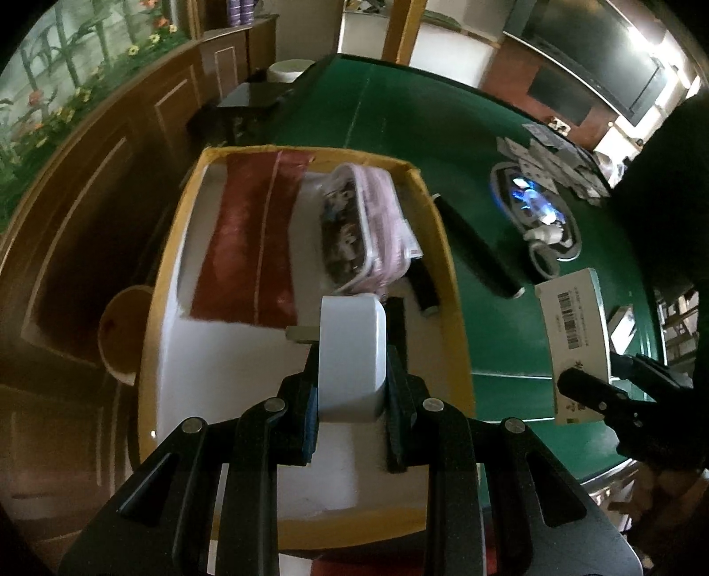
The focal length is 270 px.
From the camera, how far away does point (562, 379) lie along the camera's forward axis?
133 millimetres

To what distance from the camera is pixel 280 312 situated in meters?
0.202

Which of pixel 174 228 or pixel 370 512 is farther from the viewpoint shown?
pixel 174 228

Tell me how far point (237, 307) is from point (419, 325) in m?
0.148

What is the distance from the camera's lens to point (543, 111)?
1220mm

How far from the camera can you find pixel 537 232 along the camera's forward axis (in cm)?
29.1

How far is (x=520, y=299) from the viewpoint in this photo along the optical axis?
10.52 inches

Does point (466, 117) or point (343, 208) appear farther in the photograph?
point (466, 117)

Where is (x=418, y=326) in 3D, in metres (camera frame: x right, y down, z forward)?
(0.056, 0.031, 0.225)

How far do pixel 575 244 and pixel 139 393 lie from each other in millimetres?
561

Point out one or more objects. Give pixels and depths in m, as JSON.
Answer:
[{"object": "white case", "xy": [350, 355], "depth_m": 0.096}, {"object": "yellow-rimmed tray", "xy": [443, 248], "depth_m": 0.220}]

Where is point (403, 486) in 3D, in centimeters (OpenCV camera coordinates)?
(3.9, 15.0, 16.7)

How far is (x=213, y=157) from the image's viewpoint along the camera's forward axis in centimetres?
22.4

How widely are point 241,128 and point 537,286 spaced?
1279mm

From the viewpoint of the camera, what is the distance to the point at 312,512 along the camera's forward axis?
149mm

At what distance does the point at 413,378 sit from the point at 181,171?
1.317 meters

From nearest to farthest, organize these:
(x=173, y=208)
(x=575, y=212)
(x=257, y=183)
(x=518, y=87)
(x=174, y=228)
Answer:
(x=174, y=228)
(x=257, y=183)
(x=575, y=212)
(x=173, y=208)
(x=518, y=87)

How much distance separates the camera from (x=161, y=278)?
167 mm
